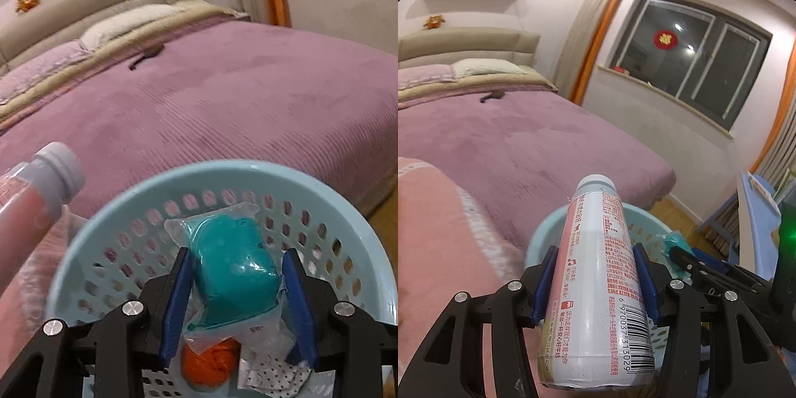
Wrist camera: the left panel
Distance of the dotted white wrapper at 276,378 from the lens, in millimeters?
284
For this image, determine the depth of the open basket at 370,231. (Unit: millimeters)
164
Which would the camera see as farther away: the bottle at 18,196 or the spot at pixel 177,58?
spot at pixel 177,58
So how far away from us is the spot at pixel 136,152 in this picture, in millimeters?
638
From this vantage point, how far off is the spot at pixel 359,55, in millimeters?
745
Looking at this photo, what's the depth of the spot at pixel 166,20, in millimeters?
1399
